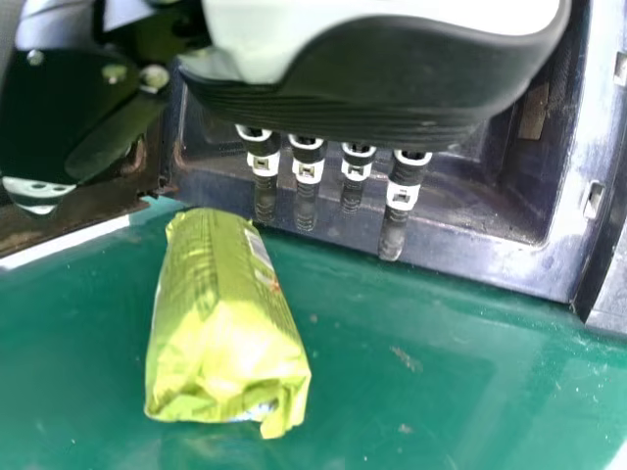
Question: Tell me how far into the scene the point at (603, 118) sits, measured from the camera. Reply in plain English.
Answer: The point at (603, 118) sits about 185 millimeters away.

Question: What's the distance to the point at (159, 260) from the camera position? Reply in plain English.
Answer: Roughly 228 millimeters from the viewpoint.

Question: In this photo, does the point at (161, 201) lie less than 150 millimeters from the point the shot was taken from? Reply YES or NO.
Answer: NO

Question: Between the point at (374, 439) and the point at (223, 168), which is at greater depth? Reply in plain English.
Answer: Probably the point at (223, 168).

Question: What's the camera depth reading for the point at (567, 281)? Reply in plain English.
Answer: Close to 214 millimeters.

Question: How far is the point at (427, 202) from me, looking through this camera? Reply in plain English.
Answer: Depth: 301 millimeters.

